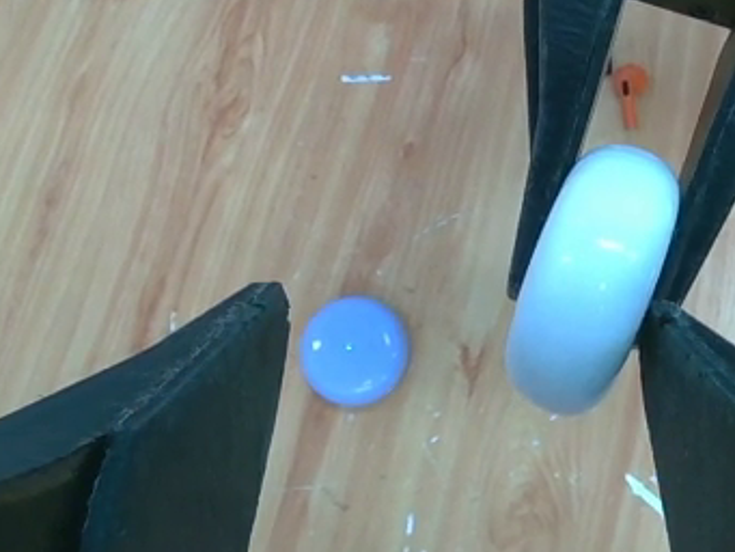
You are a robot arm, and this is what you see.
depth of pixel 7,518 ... 7 centimetres
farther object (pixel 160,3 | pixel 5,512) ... pixel 160,3
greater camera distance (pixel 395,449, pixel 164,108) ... pixel 164,108
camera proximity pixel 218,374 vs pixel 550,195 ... pixel 218,374
